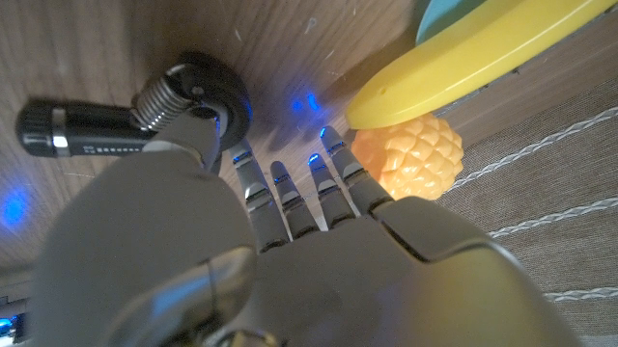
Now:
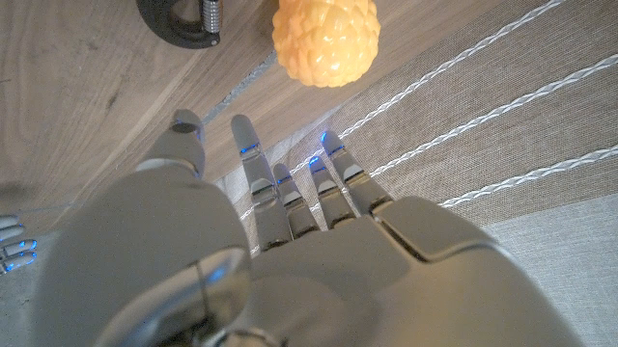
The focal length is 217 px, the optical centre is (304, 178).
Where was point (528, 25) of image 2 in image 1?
out of view
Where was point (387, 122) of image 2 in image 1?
[496, 185]
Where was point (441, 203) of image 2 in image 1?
[587, 290]
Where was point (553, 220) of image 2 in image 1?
out of view
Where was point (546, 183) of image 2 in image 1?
out of view
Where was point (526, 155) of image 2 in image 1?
out of view
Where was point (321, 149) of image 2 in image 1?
hidden
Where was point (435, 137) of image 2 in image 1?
[570, 207]
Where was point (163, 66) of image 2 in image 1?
[299, 174]
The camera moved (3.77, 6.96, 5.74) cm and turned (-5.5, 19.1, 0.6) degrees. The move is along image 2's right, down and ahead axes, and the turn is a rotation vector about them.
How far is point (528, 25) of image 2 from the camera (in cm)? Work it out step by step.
Match in image 1: out of view, so can't triangulate
Depth: about 32.4 cm
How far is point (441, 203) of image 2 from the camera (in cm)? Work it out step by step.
Match in image 1: (587, 290)
Lens distortion: small, but non-square pixels can throw off triangulation
Depth: about 40.4 cm
